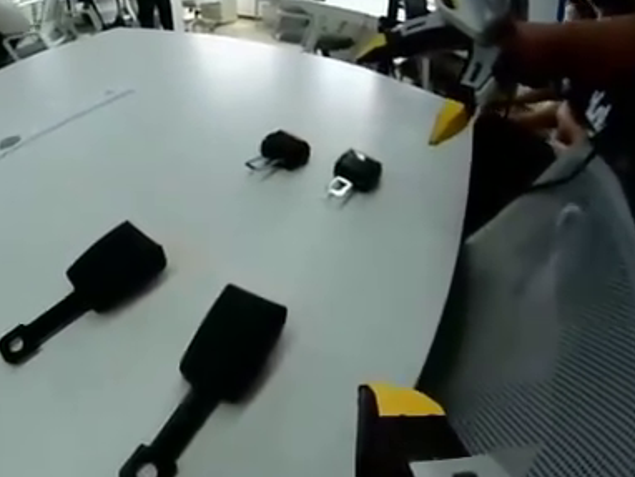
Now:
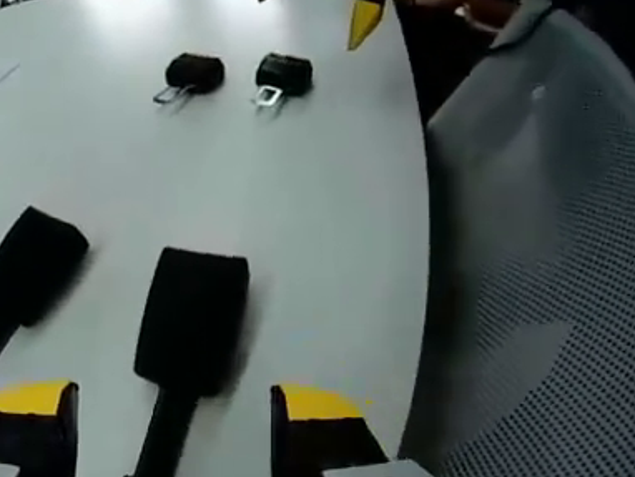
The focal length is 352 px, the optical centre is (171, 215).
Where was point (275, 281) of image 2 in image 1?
[300, 333]
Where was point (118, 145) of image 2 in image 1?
[208, 192]
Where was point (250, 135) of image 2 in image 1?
[317, 215]
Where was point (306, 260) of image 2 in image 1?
[331, 324]
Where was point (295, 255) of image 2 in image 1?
[323, 318]
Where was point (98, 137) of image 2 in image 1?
[192, 180]
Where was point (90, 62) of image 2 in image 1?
[197, 110]
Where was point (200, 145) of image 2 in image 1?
[274, 212]
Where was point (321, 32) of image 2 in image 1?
[400, 135]
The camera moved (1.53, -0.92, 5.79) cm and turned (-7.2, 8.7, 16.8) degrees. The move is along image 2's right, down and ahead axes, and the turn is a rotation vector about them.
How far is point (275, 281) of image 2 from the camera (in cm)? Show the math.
Same point in image 1: (300, 333)
Lens distortion: too large to triangulate
Depth by eye: about 20.3 cm
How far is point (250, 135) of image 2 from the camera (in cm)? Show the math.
Same point in image 1: (317, 215)
Lens distortion: too large to triangulate
Depth by eye: about 28.7 cm
